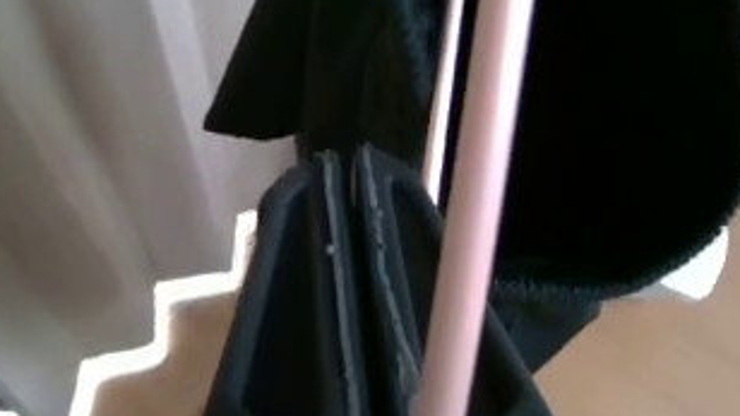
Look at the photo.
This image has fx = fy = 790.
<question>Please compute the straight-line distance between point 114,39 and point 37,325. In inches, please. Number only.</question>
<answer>16.4</answer>
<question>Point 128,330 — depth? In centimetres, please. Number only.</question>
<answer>120.0</answer>
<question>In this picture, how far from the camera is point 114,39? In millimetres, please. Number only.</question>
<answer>878</answer>
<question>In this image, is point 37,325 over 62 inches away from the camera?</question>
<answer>no</answer>
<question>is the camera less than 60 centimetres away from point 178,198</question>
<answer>no</answer>
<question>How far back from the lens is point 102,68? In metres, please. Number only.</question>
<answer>0.883</answer>
